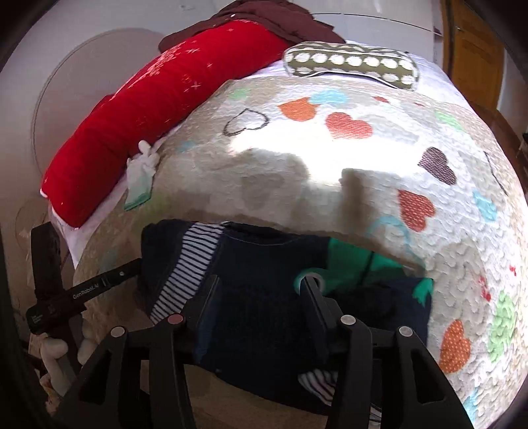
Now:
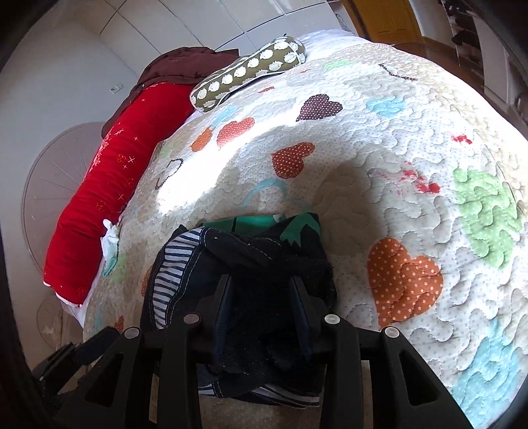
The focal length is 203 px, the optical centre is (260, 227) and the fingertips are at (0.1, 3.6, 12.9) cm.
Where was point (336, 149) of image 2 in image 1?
[449, 225]
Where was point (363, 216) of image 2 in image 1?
[453, 298]
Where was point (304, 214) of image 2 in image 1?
[428, 279]
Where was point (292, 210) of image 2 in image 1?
[412, 264]
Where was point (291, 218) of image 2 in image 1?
[419, 279]
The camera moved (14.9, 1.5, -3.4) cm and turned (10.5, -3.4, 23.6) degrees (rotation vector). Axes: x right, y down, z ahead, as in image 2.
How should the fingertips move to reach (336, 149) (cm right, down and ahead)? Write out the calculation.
In image 1: (449, 225)
Lens distortion: too large to triangulate
Estimated depth ≈ 19.6 cm
Right of the camera ≈ 8.1 cm
Down from the camera ≈ -8.3 cm
From the fingertips = (right, down, depth) - fingertips = (8.1, -8.3, 19.6) - (0.1, 3.6, 12.9) = (8.0, -11.9, 6.7) cm
Between the fingers? no
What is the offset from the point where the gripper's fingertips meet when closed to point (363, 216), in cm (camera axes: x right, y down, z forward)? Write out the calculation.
In image 1: (453, 298)
Lens distortion: too large to triangulate
Estimated depth ≈ 14.4 cm
Right of the camera ≈ 8.0 cm
Down from the camera ≈ -0.9 cm
From the fingertips = (right, down, depth) - fingertips = (8.0, -0.9, 14.4) - (0.1, 3.6, 12.9) = (7.9, -4.5, 1.5) cm
Between the fingers? no
